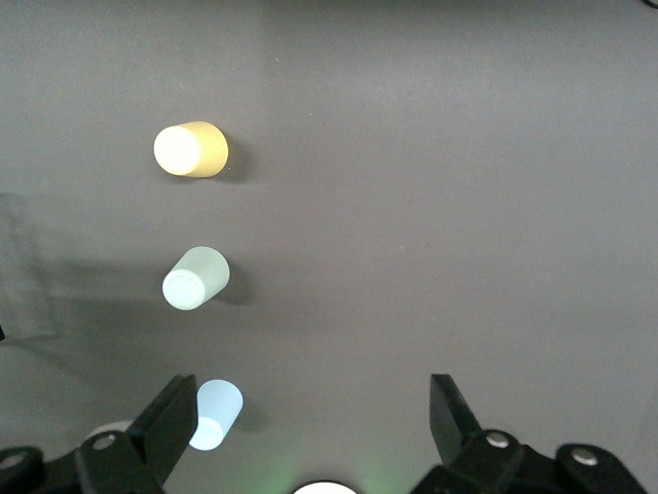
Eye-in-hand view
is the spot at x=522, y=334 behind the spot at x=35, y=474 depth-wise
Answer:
yep
